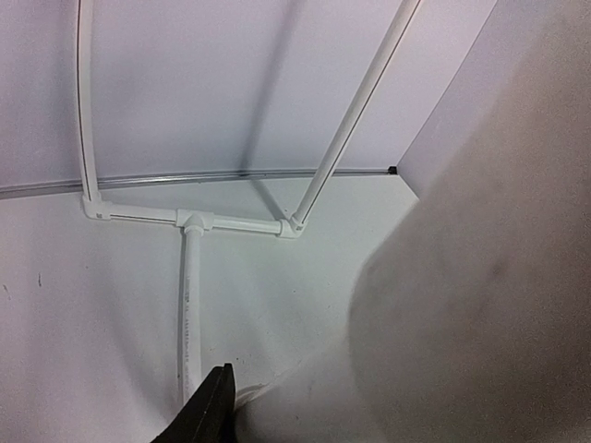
Which one's nearer, point (78, 81) or point (73, 314)? Answer: It's point (78, 81).
How far is point (481, 43) located from point (309, 280)? Answer: Roughly 31 in in a straight line.
What's the camera depth reading for point (481, 43)? Answer: 27 in from the camera.
